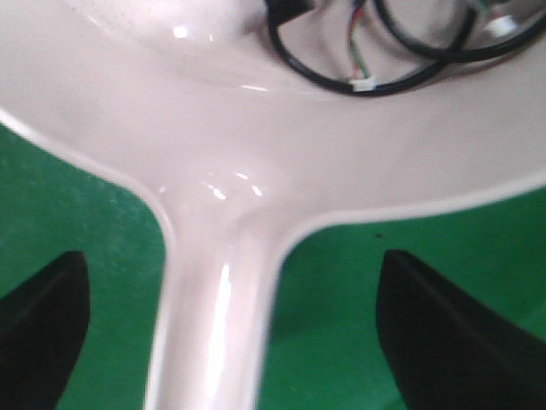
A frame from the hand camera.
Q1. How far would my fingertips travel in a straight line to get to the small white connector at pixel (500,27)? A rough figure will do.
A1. 0.11 m

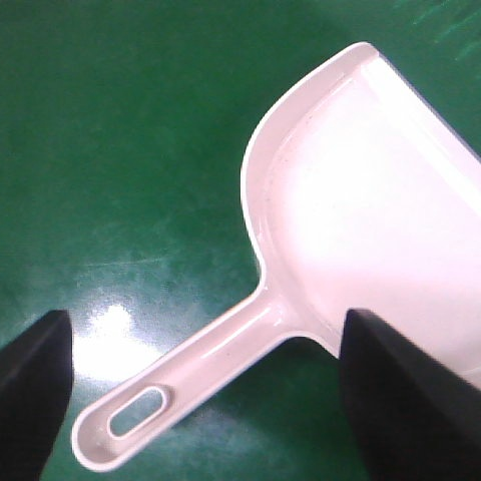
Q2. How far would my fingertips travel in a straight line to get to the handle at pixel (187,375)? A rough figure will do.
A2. 0.14 m

